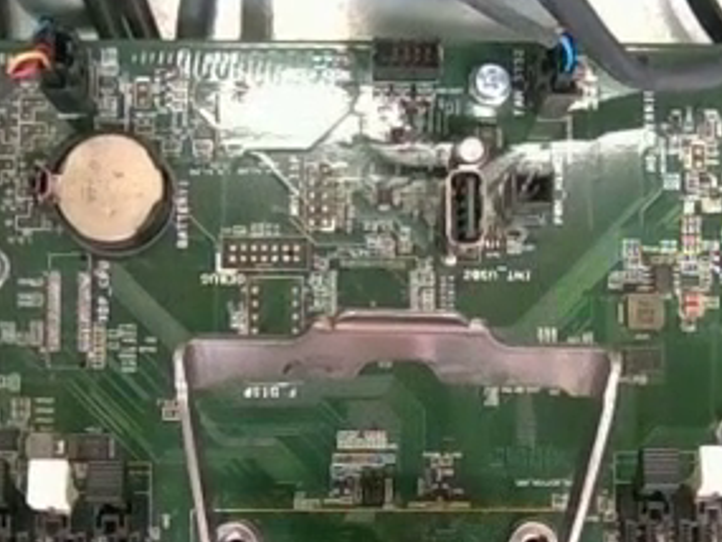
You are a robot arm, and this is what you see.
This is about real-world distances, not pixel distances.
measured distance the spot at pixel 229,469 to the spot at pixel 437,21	100 mm.
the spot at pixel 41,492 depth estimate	166 mm.
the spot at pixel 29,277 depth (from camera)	191 mm.
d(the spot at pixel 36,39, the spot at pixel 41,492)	78 mm.
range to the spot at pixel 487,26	212 mm.
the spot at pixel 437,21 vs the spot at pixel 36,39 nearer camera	The spot at pixel 36,39.
